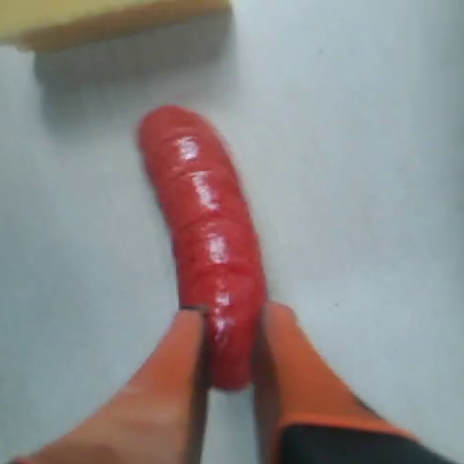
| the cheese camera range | 0.140 m |
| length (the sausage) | 0.094 m |
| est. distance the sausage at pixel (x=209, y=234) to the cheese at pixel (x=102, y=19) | 0.070 m |
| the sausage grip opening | 0.027 m |
